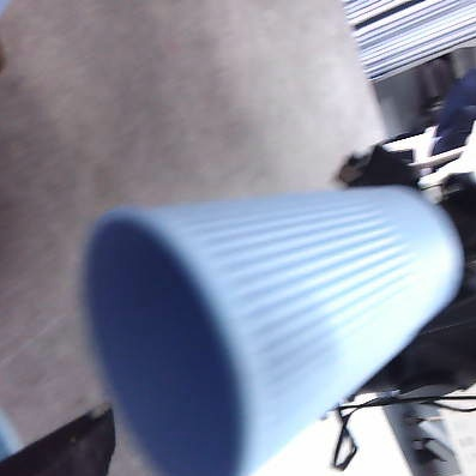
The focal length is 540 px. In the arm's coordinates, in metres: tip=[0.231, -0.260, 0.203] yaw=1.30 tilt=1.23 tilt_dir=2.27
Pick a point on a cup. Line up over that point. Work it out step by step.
Cup: at (269, 337)
Spot straight below the gripper: (319, 419)
Gap right in the picture ≈ -0.030 m
Gap up in the picture ≈ 0.006 m
Picture right, in the arm's axes = (cos(yaw), sin(yaw)) = (cos(1.30), sin(1.30)) = (0.267, 0.964)
Picture up, in the arm's axes = (-sin(yaw), cos(yaw)) = (-0.964, 0.267)
Move = gap right × picture right + gap up × picture up = -0.030 × (0.267, 0.964) + 0.006 × (-0.964, 0.267) = (-0.014, -0.027) m
New position = tip + move = (0.231, -0.260) + (-0.014, -0.027) = (0.217, -0.287) m
Length of the move = √((-0.014)² + (-0.027)²) = 0.030 m
Lined up before moving (within 0.02 m)? 0.030 ≥ 0.02, so no
